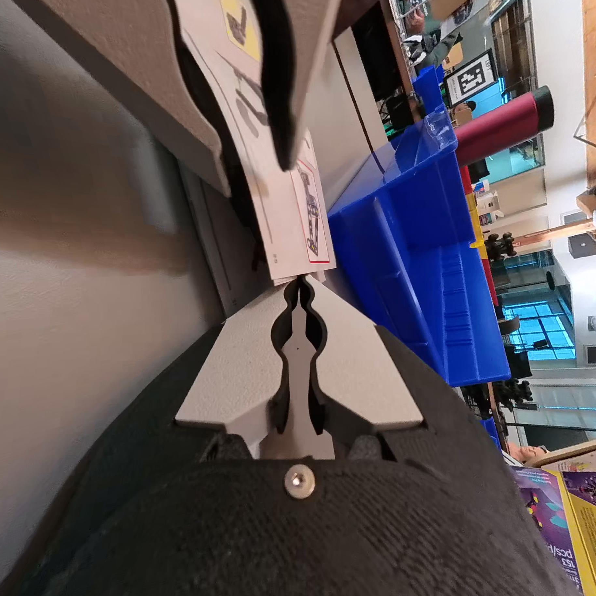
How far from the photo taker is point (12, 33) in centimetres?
8.0

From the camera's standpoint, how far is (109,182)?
0.307ft

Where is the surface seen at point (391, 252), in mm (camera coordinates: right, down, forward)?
(69, -34, 192)

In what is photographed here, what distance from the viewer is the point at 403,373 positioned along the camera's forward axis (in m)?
0.08

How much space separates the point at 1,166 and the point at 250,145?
0.242 ft

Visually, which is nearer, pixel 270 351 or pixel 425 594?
pixel 425 594

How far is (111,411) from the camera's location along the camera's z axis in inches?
3.19

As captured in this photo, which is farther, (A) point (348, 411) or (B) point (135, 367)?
(B) point (135, 367)

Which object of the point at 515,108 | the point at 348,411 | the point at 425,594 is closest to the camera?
the point at 425,594

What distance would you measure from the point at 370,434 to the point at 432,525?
0.02 metres

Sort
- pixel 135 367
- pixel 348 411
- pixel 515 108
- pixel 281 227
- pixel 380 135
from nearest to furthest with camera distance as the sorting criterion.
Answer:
pixel 348 411 < pixel 135 367 < pixel 281 227 < pixel 515 108 < pixel 380 135

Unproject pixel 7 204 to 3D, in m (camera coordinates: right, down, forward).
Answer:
(-0.079, -0.025, 0.072)

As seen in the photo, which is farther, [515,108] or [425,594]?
[515,108]

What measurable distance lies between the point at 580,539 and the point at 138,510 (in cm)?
41.9

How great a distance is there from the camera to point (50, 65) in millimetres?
86

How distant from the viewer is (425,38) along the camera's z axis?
1339mm

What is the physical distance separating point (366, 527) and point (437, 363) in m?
0.23

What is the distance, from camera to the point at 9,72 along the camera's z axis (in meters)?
0.08

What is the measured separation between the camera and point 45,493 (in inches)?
2.63

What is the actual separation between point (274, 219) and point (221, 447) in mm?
85

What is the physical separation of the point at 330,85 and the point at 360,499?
1.278 ft

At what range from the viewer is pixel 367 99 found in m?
0.45

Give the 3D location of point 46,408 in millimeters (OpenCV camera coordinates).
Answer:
(-67, 29, 70)
